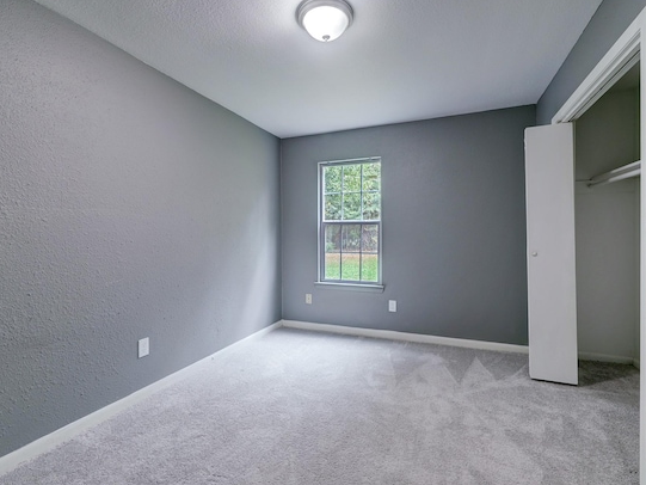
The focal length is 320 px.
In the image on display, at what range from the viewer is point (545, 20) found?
1.93 meters

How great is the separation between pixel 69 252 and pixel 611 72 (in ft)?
10.7

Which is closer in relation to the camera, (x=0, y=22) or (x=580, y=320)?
(x=0, y=22)

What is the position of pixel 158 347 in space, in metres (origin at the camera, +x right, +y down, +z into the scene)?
(-1.30, 0.83, 2.56)

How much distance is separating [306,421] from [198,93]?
9.34ft

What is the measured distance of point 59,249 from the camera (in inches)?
75.2

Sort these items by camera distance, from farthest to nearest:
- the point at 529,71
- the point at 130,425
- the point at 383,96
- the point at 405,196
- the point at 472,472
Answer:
1. the point at 405,196
2. the point at 383,96
3. the point at 529,71
4. the point at 130,425
5. the point at 472,472

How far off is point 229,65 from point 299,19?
30.8 inches

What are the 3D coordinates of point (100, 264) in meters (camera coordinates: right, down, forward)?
(-1.47, 0.14, 2.13)

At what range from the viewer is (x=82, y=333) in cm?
203

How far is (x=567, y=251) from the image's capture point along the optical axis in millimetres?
2511

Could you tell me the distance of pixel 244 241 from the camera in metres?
3.55

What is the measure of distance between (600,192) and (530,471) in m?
2.62

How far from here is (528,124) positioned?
3.17m

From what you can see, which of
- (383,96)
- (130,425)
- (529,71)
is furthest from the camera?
(383,96)

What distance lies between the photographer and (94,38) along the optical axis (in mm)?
2063

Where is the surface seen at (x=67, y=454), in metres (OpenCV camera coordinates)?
(-1.42, 1.18, 1.80)

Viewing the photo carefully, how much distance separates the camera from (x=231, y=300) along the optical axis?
3.36 meters

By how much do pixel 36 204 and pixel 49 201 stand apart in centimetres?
7

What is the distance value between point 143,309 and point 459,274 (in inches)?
119

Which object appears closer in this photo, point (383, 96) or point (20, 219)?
point (20, 219)

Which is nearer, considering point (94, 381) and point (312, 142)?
point (94, 381)

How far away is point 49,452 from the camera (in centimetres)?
183
